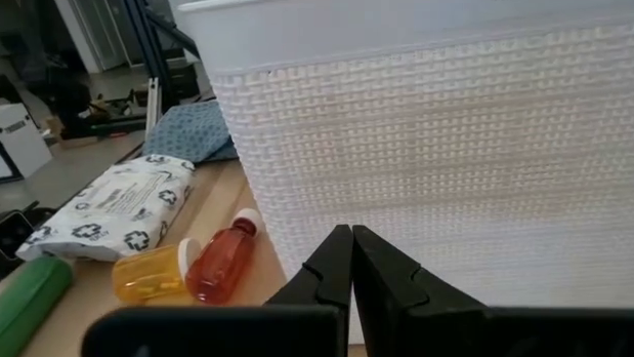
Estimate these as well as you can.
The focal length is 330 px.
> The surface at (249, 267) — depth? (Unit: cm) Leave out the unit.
30.9
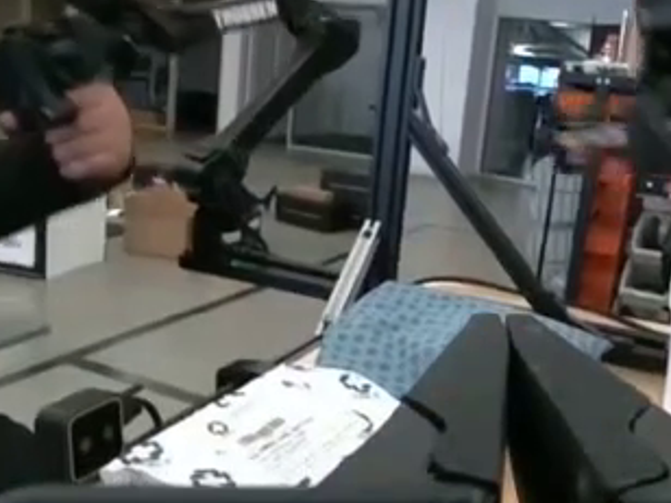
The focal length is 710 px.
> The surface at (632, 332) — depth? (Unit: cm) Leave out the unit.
72.0
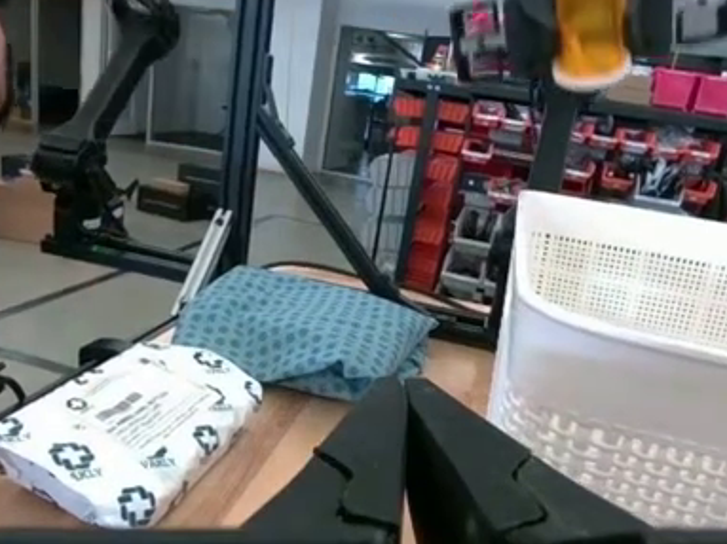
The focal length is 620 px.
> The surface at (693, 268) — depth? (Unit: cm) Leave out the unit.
38.7
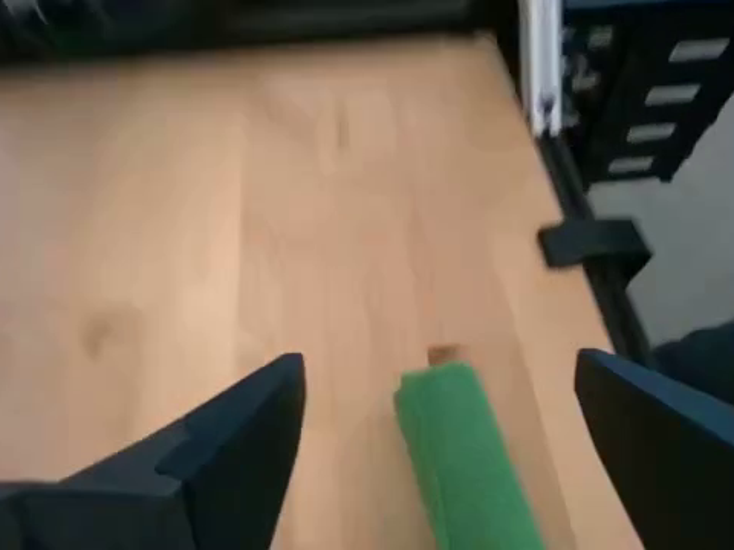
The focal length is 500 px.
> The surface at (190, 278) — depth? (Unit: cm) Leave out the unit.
29.5
